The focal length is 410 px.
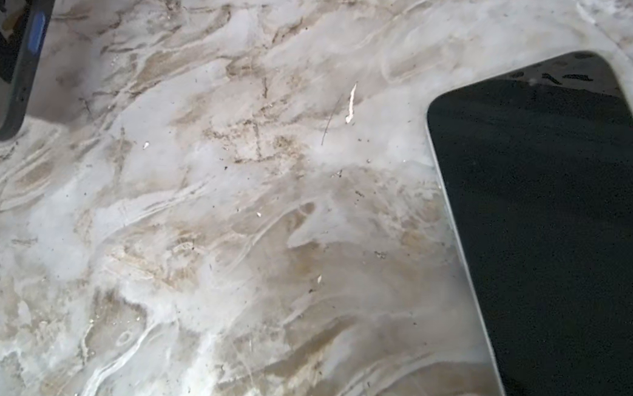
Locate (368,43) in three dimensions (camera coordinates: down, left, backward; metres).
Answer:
(-0.069, -0.024, -0.196)

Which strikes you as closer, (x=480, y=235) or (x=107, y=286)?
(x=480, y=235)

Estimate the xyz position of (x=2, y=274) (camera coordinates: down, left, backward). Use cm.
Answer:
(3.9, 17.3, -21.6)

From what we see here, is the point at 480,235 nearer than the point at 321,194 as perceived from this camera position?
Yes

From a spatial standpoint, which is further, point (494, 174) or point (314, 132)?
point (314, 132)

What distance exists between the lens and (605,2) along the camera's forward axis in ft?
0.576

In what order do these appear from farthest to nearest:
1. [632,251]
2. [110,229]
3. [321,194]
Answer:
[110,229]
[321,194]
[632,251]

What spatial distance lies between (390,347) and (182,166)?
0.127 meters

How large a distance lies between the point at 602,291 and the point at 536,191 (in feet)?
0.123

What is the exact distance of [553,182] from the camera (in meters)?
0.155

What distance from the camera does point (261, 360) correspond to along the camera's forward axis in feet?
0.569

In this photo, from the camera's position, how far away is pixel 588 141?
0.154 m

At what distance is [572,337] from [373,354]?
6.9 cm

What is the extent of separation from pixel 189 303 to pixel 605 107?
0.606 ft

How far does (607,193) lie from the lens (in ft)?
0.491

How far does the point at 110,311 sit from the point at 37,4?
142 mm

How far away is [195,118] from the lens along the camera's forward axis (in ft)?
0.687

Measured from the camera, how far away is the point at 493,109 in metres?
0.166

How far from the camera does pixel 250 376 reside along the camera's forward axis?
173mm

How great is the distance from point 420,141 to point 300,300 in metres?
0.083

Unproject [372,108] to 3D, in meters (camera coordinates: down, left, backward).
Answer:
(-0.038, -0.025, -0.188)

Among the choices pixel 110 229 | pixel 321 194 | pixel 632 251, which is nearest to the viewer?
pixel 632 251

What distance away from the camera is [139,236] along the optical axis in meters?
0.201
